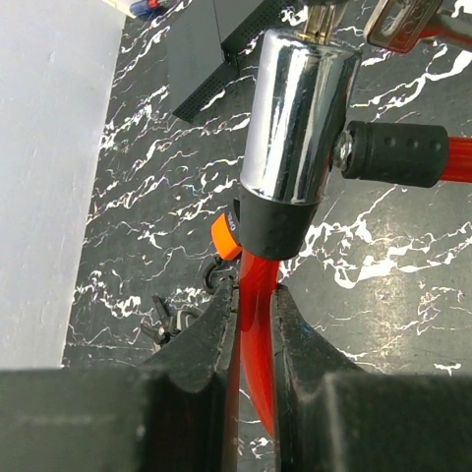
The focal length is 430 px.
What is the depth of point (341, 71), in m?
0.099
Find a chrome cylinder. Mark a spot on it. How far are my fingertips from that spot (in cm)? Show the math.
Where the fingertips would meet: at (255, 290), depth ~ 14.9 cm
Chrome cylinder: at (306, 69), depth ~ 9.7 cm
Forward = object depth - fingertip depth = 9.7 - 14.9 = -5.2 cm
Right of the fingertips ~ 1.2 cm
Down from the fingertips ~ -5.7 cm
Distance = sqrt(forward**2 + right**2 + down**2) = sqrt((-5.2)**2 + 1.2**2 + (-5.7)**2) = 7.8 cm
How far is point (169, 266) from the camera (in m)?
0.496
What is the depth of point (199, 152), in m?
0.513
